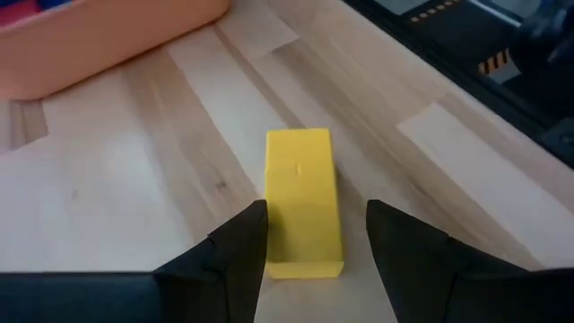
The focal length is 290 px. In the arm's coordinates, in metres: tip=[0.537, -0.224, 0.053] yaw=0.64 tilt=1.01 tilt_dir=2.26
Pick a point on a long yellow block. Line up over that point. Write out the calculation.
Long yellow block: pixel (303, 199)
Where the gripper would land: (316, 218)
Offset right in the picture ~ -0.004 m
Offset up in the picture ~ 0.008 m
Picture right, in the arm's axes = (cos(yaw), sin(yaw)) = (cos(0.64), sin(0.64)) = (0.802, 0.597)
Picture up, in the arm's axes = (-sin(yaw), cos(yaw)) = (-0.597, 0.802)
Move = offset right * picture right + offset up * picture up = -0.004 * (0.802, 0.597) + 0.008 * (-0.597, 0.802) = (-0.008, 0.004) m
Target = tip + move = (0.537, -0.224) + (-0.008, 0.004) = (0.529, -0.220) m
Distance to move = sqrt((-0.008)**2 + 0.004**2) = 0.009 m
Lined up to begin with (within 0.02 m)? 0.009 < 0.02, so yes
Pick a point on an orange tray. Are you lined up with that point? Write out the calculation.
Orange tray: pixel (99, 40)
Where the gripper would land: (316, 218)
Offset right in the picture ~ -0.132 m
Offset up in the picture ~ 0.126 m
Picture right, in the arm's axes = (cos(yaw), sin(yaw)) = (cos(0.64), sin(0.64)) = (0.802, 0.597)
Picture up, in the arm's axes = (-sin(yaw), cos(yaw)) = (-0.597, 0.802)
Move = offset right * picture right + offset up * picture up = -0.132 * (0.802, 0.597) + 0.126 * (-0.597, 0.802) = (-0.181, 0.022) m
Target = tip + move = (0.537, -0.224) + (-0.181, 0.022) = (0.356, -0.202) m
Distance to move = sqrt((-0.181)**2 + 0.022**2) = 0.182 m
Lined up (within 0.02 m)? 0.182 >= 0.02, so no
